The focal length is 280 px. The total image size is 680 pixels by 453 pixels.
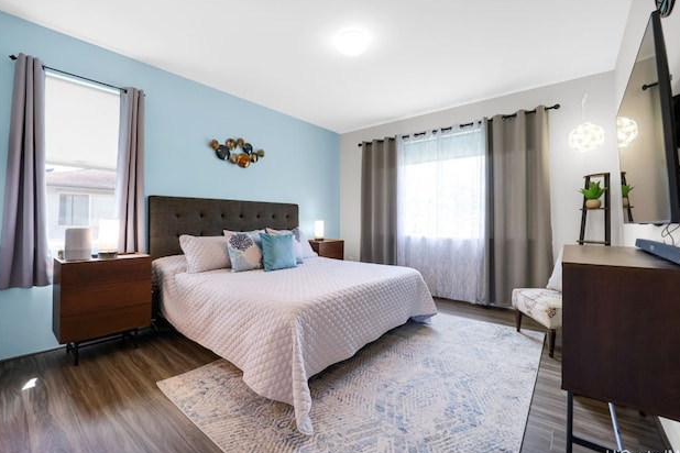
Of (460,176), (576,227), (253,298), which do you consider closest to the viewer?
(253,298)

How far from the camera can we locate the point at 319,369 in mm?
1756

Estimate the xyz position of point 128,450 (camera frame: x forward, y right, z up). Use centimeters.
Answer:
(134, -99, -105)

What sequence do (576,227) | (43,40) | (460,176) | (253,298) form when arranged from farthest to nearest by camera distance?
(460,176)
(576,227)
(43,40)
(253,298)

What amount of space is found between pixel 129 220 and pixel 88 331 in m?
0.97

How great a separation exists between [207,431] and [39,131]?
2506 mm

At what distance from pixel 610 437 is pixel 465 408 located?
66cm

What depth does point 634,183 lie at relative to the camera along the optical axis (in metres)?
1.38

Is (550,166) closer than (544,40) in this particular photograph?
No

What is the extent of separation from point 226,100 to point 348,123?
1.91 metres

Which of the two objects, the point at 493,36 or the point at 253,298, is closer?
the point at 253,298

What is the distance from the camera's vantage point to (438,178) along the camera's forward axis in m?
3.89

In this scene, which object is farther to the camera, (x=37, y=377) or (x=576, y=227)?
(x=576, y=227)

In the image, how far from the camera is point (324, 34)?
2338 mm

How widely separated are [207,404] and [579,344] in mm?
1861

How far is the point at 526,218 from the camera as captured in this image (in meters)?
3.24

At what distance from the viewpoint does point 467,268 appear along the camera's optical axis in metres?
3.69

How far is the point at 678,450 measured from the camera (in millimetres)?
1210

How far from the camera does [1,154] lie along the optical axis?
6.99 ft

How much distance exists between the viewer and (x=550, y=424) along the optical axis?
148cm

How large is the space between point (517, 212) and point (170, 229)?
3.84 m

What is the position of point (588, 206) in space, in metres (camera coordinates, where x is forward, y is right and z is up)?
(2.68, 2.38, 0.19)

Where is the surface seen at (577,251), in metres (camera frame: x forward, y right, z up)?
(1.40, 1.19, -0.12)
